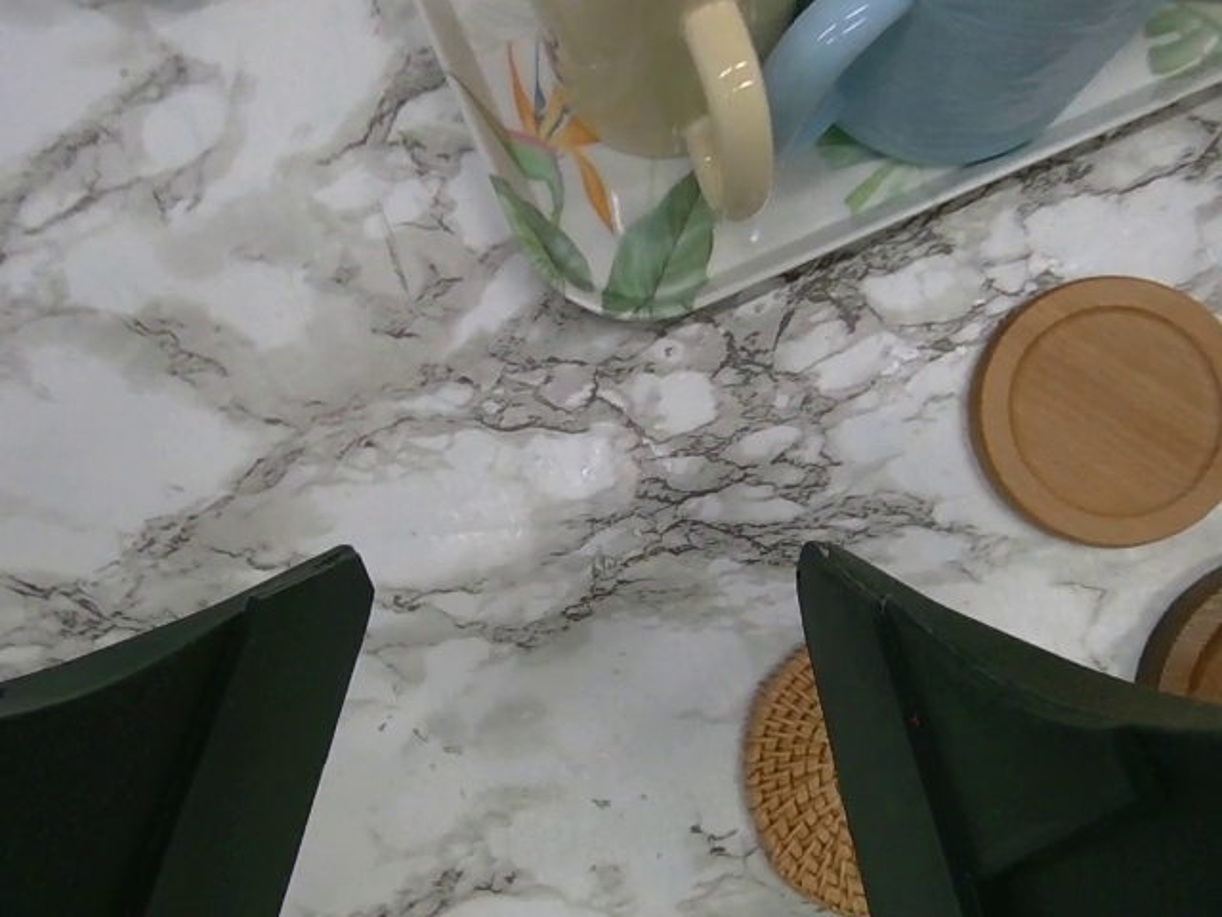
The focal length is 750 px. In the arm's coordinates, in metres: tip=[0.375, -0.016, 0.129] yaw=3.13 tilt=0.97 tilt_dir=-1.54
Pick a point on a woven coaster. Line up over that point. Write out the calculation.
Woven coaster: at (795, 803)
Where the gripper would land: (612, 552)
Error right in the picture ≈ 0.060 m
Error up in the picture ≈ -0.083 m
Picture right, in the arm's axes = (cos(yaw), sin(yaw)) = (cos(3.13), sin(3.13)) = (-1.000, 0.012)
Picture up, in the arm's axes = (-sin(yaw), cos(yaw)) = (-0.012, -1.000)
Move = error right · picture right + error up · picture up = 0.060 · (-1.000, 0.012) + (-0.083) · (-0.012, -1.000) = (-0.059, 0.084) m
Goal = tip + move = (0.375, -0.016) + (-0.059, 0.084) = (0.316, 0.068) m
Distance to move = √((-0.059)² + 0.084²) = 0.103 m
Lined up before moving (within 0.02 m)? 0.103 ≥ 0.02, so no
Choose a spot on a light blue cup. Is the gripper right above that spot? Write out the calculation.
Light blue cup: at (930, 81)
Where the gripper would land: (612, 552)
Error right in the picture ≈ 0.092 m
Error up in the picture ≈ 0.130 m
Picture right, in the arm's axes = (cos(yaw), sin(yaw)) = (cos(3.13), sin(3.13)) = (-1.000, 0.012)
Picture up, in the arm's axes = (-sin(yaw), cos(yaw)) = (-0.012, -1.000)
Move = error right · picture right + error up · picture up = 0.092 · (-1.000, 0.012) + 0.130 · (-0.012, -1.000) = (-0.094, -0.129) m
Goal = tip + move = (0.375, -0.016) + (-0.094, -0.129) = (0.281, -0.145) m
Distance to move = √((-0.094)² + (-0.129)²) = 0.160 m
Lined up (within 0.02 m)? 0.160 ≥ 0.02, so no
